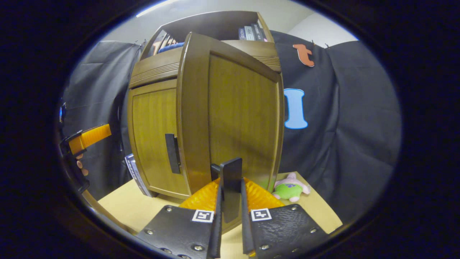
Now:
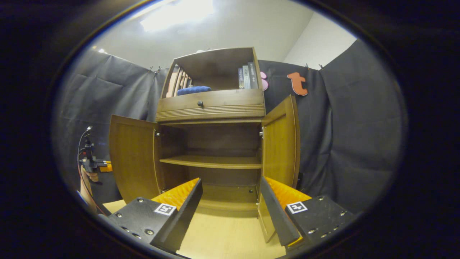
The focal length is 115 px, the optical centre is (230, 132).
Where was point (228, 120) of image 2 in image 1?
hidden
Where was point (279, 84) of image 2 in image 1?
[284, 52]
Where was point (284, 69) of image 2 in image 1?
[289, 40]
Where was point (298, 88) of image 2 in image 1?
[305, 59]
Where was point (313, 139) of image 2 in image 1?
[321, 114]
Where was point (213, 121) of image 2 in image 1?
hidden
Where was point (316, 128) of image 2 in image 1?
[324, 103]
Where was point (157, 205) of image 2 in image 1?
on the gripper
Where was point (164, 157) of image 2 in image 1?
hidden
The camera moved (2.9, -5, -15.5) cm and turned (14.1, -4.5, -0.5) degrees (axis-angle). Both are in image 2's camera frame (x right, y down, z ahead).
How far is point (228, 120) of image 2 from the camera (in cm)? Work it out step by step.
In image 1: hidden, so can't triangulate
Estimated depth ≈ 47.1 cm
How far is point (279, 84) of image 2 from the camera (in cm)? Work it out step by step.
In image 1: (284, 52)
Lens distortion: too large to triangulate
Estimated depth ≈ 85.7 cm
